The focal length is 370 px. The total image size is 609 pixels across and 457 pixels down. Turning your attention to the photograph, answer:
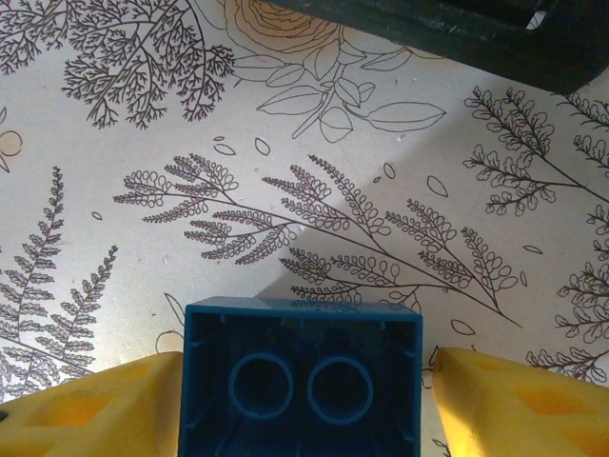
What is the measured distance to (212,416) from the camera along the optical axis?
82mm

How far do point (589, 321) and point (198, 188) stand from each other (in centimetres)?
10.7

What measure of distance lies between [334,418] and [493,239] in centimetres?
6.0

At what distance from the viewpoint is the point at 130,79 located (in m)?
0.10

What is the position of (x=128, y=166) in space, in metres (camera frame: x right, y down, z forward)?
(-0.049, -0.017, 0.102)

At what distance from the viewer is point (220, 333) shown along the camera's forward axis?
87mm

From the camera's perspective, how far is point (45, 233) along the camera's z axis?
0.10m

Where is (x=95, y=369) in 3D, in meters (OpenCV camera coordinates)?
(-0.056, 0.038, 0.098)

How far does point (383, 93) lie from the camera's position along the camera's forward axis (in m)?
0.10

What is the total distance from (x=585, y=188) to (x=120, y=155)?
0.12 m

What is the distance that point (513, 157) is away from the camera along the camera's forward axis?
98 millimetres

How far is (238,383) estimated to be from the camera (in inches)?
3.01

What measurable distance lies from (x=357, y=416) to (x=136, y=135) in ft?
0.29

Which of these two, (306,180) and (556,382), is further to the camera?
(306,180)

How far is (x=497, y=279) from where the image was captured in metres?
0.10

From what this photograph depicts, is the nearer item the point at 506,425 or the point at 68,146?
the point at 506,425
